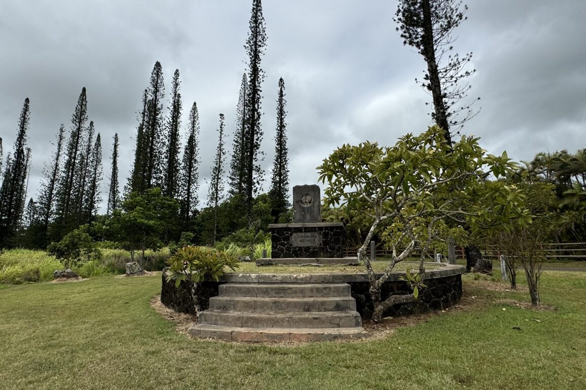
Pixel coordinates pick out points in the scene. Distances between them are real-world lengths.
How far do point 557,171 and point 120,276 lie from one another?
22.0m

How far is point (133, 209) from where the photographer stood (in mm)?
13570

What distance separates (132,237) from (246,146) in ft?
30.2

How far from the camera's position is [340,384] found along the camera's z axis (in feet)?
7.96

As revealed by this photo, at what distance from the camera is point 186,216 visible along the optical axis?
2489cm

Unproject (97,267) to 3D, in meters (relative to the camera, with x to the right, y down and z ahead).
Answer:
(-7.15, 2.66, 11.62)

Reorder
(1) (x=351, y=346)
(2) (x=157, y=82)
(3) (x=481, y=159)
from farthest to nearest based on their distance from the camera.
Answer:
(2) (x=157, y=82) > (3) (x=481, y=159) > (1) (x=351, y=346)

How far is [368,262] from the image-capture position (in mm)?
4262

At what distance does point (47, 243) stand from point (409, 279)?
1074 inches

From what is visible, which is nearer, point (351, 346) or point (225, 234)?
point (351, 346)

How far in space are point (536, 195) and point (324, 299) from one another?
4.71 m

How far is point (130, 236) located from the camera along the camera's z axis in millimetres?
12758

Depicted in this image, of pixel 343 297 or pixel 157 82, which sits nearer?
pixel 343 297

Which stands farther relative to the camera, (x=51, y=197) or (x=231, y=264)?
(x=51, y=197)

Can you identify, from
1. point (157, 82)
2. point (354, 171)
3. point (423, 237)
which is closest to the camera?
point (354, 171)

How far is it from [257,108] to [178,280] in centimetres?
1655

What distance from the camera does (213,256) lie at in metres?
4.56

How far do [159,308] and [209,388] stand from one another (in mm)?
3601

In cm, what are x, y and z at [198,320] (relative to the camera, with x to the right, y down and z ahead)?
(-122, 163, 411)

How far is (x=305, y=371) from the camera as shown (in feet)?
8.71

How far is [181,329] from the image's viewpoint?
411 cm

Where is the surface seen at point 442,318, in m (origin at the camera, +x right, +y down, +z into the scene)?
(2.00, 1.66, 4.26)

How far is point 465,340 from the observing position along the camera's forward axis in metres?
3.35
